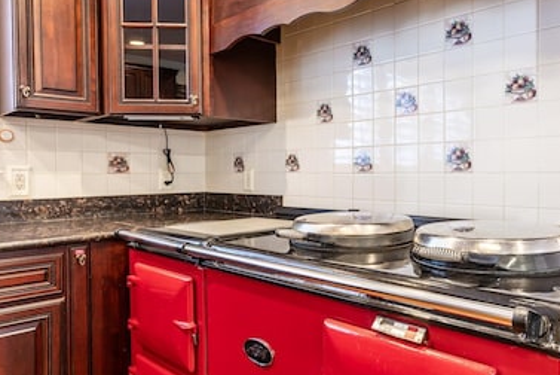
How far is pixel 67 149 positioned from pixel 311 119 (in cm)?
115

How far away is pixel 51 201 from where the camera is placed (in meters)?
2.26

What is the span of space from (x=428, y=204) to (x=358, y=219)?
0.45 metres

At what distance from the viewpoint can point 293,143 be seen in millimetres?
2113

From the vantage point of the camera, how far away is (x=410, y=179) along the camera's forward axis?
1.63m

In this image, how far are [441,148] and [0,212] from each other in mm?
1840

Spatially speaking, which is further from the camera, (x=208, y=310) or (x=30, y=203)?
(x=30, y=203)

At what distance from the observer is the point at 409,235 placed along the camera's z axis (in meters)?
1.19

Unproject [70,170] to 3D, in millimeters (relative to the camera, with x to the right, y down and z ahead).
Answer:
(-949, -82, 2318)

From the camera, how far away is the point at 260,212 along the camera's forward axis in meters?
2.26

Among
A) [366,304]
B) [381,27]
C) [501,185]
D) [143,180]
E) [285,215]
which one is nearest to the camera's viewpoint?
[366,304]

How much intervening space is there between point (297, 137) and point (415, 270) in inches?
49.5

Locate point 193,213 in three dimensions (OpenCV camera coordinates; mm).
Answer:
(-434, 135, 2520)

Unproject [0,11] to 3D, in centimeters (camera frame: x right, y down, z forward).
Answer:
(-111, -72, 207)

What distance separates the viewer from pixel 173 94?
78.7 inches

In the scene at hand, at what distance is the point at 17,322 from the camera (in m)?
1.67

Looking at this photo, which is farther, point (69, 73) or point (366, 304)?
point (69, 73)

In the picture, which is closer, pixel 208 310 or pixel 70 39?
pixel 208 310

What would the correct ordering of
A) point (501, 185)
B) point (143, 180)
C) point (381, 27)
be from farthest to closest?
point (143, 180)
point (381, 27)
point (501, 185)

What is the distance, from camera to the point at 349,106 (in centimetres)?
185

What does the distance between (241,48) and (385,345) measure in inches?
62.1

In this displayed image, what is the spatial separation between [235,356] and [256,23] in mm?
1145

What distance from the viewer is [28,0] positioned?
1.93 metres
